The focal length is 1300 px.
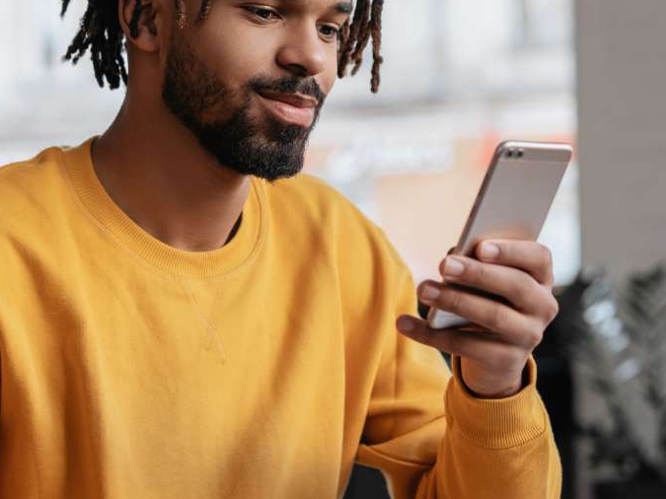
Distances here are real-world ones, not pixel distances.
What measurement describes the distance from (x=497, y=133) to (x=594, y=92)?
4.72 ft

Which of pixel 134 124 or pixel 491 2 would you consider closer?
pixel 134 124

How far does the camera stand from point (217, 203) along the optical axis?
43.8 inches

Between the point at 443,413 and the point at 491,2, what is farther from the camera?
the point at 491,2

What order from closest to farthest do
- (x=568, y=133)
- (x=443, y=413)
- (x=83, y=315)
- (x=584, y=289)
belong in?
(x=83, y=315) < (x=443, y=413) < (x=584, y=289) < (x=568, y=133)

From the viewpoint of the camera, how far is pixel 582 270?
3.16m

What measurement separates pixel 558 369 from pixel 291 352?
1.83 metres

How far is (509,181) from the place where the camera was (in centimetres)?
94

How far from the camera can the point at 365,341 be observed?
1196mm

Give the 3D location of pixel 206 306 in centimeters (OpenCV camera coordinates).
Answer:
(-11, 5, 108)

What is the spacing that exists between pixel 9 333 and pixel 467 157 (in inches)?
157

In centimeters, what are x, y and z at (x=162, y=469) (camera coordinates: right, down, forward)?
(-14, 18, 103)

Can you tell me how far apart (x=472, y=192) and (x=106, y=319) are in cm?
388

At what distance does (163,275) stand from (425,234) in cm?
389

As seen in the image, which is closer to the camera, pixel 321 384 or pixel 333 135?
pixel 321 384

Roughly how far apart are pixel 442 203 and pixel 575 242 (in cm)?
63

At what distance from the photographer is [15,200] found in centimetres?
104

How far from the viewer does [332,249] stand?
3.92 feet

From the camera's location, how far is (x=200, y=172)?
43.5 inches

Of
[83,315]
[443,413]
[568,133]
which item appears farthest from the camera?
[568,133]

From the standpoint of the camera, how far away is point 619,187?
11.0 ft

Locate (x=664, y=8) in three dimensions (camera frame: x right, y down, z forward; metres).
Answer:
(0.84, -0.61, 3.29)

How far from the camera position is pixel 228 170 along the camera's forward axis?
110cm
